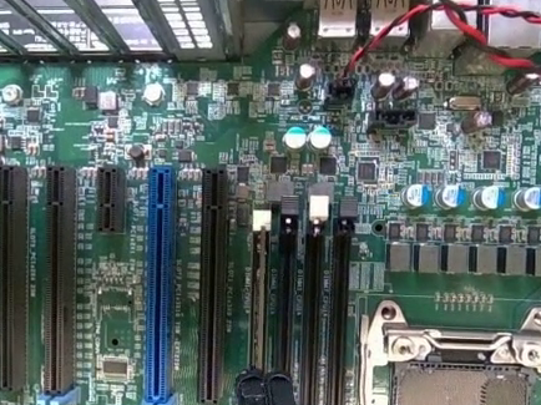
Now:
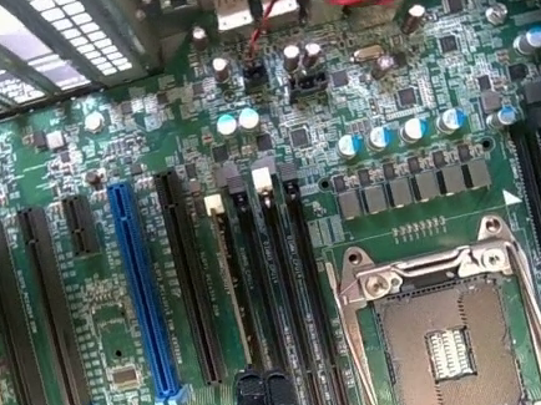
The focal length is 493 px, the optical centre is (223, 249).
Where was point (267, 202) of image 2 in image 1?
[315, 231]
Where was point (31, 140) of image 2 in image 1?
[82, 93]
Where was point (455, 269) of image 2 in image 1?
[489, 353]
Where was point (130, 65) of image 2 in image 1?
[211, 45]
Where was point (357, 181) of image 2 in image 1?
[413, 234]
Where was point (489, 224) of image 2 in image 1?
[537, 317]
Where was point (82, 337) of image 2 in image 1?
[81, 315]
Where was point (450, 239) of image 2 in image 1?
[493, 321]
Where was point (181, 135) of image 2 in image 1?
[242, 133]
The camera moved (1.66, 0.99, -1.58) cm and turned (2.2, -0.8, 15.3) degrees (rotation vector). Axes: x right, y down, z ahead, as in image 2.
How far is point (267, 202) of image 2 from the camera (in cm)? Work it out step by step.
Match in image 1: (315, 231)
Lens distortion: small
Corrected for the turn = (315, 231) rotated by (-2.2, 0.8, -15.3) degrees = (316, 225)
Disparity in x = 316 - 267 = 49 px
Pixels from centre = 316 - 223 = 93 px
Depth = (focal length * move right - pixels from centre * move ahead) / disparity = (493 * 1.66 - 93 * (-1.58)) / 49 = (818.38 - (-146.94)) / 49 = 965.32 / 49 = 19.7 cm
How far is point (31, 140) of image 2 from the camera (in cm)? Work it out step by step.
Match in image 1: (82, 93)
Lens distortion: small
Corrected for the turn = (82, 93) rotated by (-2.2, 0.8, -15.3) degrees = (58, 155)
Disparity in x = 58 - 31 = 27 px
Pixels from centre = 58 - 223 = -165 px
Depth = (focal length * move right - pixels from centre * move ahead) / disparity = (493 * 1.66 - (-165) * (-1.58)) / 27 = (818.38 - 260.7) / 27 = 557.68 / 27 = 20.7 cm
